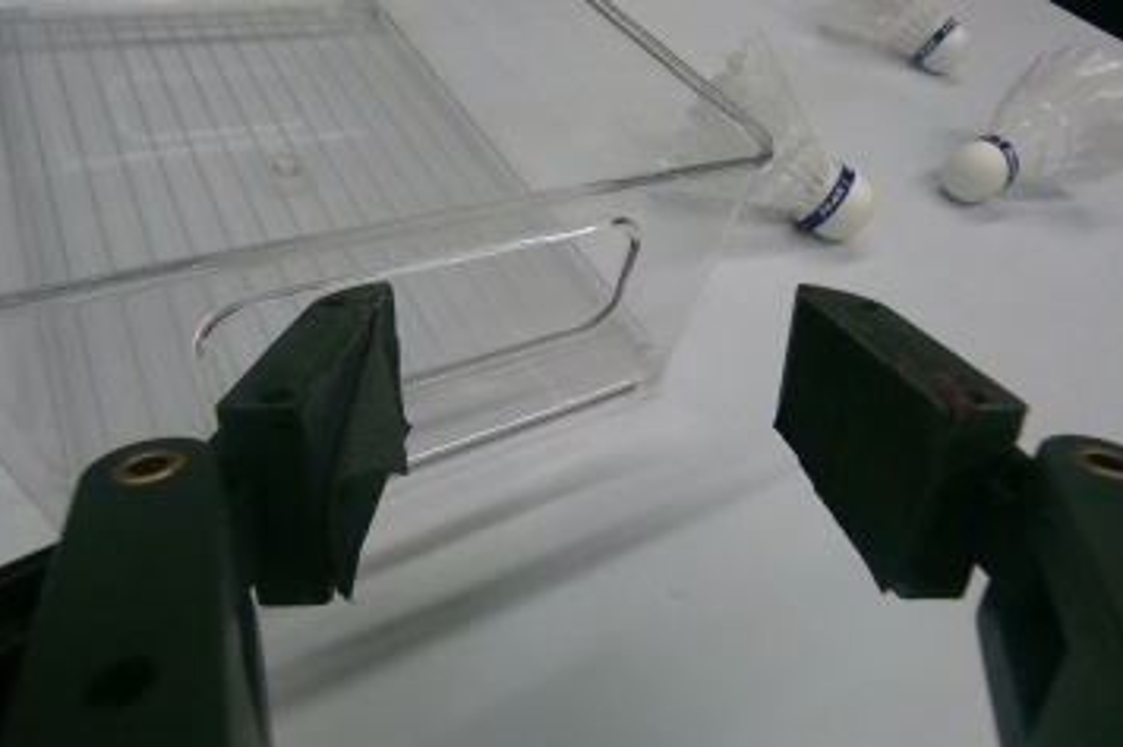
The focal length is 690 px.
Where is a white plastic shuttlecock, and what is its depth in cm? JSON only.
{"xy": [1061, 137], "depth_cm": 29.3}
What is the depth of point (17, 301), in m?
0.086
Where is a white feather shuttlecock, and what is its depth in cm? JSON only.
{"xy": [812, 187], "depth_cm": 25.0}
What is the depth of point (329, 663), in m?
0.137
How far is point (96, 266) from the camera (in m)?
0.191
